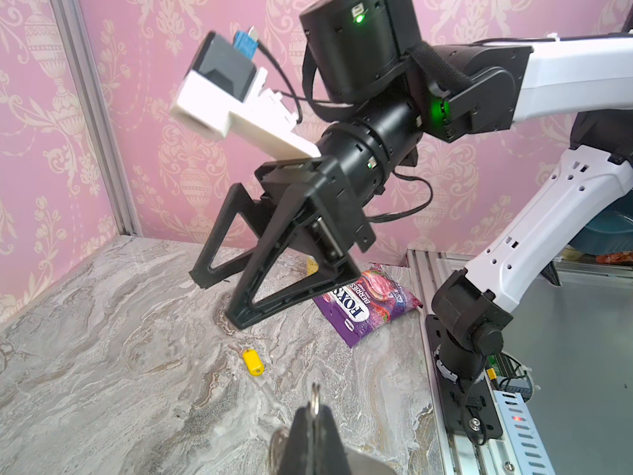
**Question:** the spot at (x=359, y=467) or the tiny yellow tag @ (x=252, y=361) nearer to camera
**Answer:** spot at (x=359, y=467)

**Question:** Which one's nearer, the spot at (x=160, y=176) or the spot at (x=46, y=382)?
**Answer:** spot at (x=46, y=382)

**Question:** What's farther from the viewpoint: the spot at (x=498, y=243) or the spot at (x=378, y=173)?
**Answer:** spot at (x=498, y=243)

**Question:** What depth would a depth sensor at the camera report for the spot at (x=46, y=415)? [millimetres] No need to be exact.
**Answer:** 408

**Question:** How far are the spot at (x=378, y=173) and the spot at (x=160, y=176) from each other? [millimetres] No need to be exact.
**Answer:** 692

